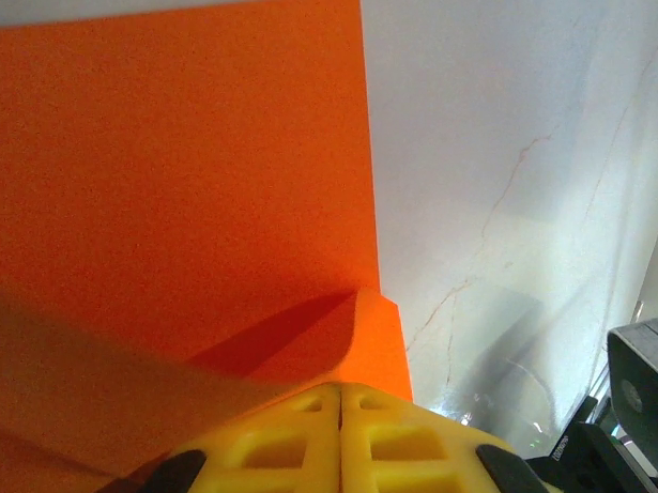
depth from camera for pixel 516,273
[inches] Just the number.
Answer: 6.2
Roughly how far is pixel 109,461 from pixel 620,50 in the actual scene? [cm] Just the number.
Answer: 22.0
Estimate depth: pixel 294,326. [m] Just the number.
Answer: 0.077
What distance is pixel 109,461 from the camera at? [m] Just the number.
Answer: 0.060
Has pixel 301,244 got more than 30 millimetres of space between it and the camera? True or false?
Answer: true
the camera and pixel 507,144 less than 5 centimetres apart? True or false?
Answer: false
